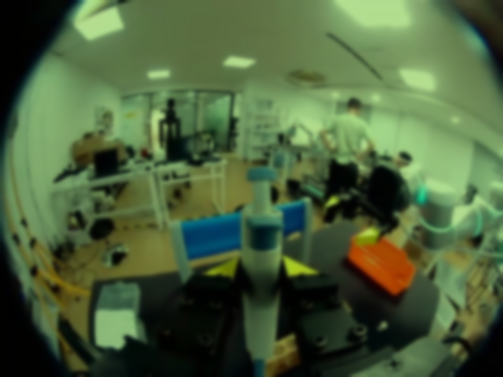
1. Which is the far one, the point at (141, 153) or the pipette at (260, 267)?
point at (141, 153)
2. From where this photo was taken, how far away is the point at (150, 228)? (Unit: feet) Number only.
5.6
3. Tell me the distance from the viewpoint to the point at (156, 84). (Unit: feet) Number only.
12.2
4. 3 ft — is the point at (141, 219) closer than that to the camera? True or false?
false
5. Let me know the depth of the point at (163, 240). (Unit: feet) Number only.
5.2
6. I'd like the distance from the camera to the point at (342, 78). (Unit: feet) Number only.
9.1
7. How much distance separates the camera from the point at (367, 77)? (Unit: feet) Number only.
7.2
